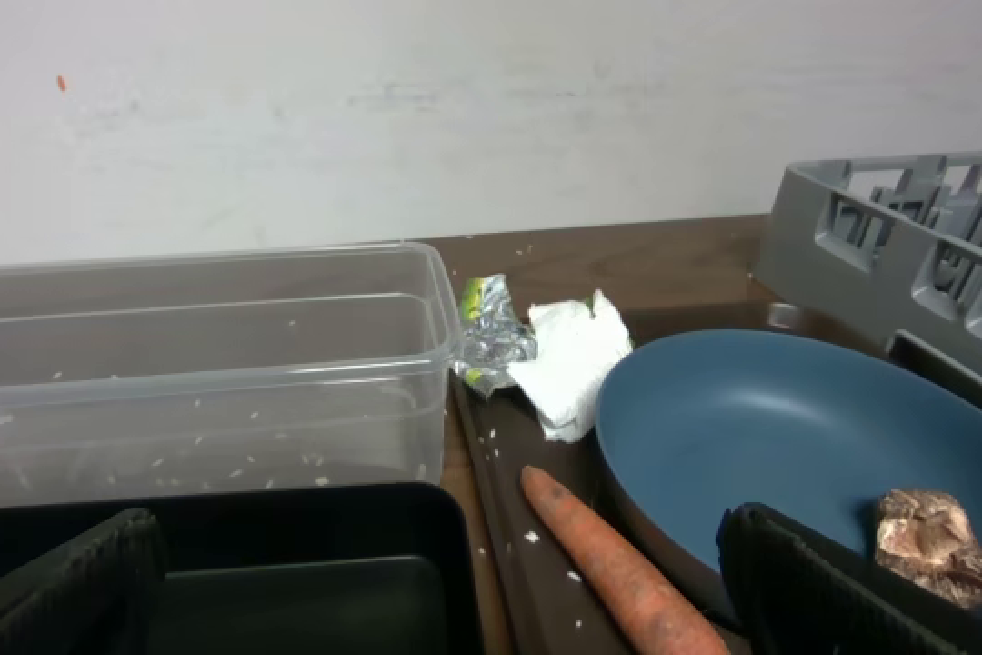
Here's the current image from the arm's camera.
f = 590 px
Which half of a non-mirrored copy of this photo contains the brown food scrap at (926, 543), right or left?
right
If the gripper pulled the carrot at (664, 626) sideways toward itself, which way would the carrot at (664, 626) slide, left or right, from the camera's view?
left
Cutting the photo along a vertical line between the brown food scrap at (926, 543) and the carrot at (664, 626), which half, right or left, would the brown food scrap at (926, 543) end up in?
right
